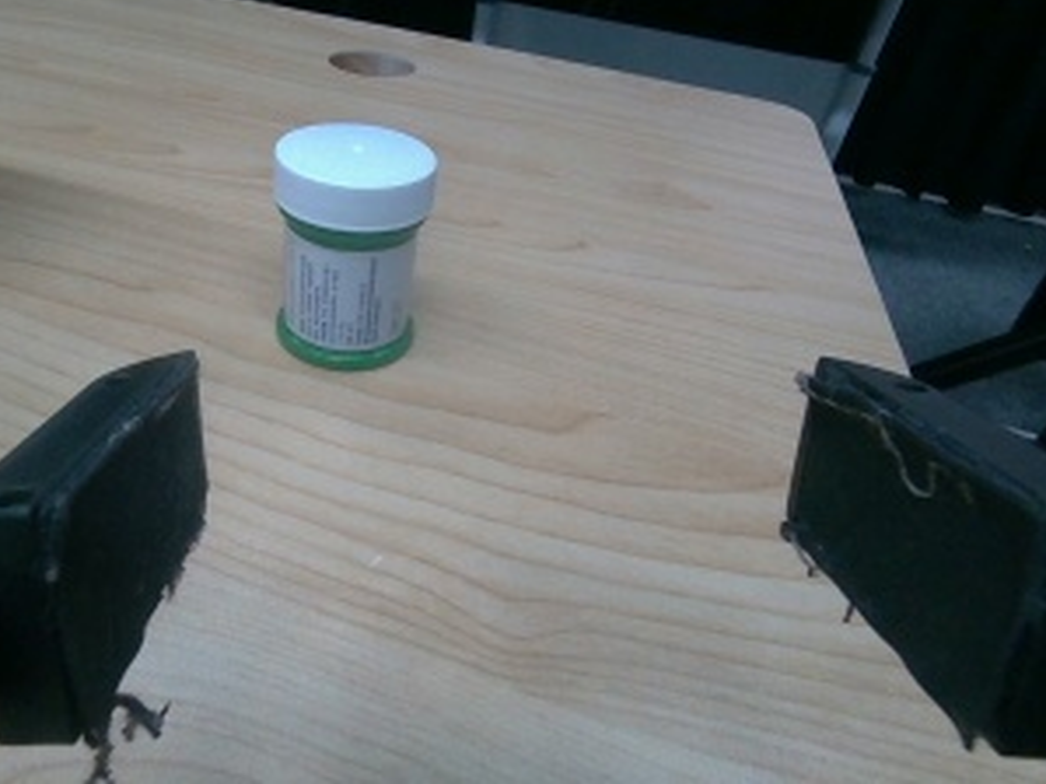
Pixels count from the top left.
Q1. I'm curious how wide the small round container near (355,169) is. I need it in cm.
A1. Around 3.2 cm, I'd say.

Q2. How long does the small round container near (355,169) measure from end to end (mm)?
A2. That's around 63 mm.

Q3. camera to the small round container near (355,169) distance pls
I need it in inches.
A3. Approximately 7.2 in.

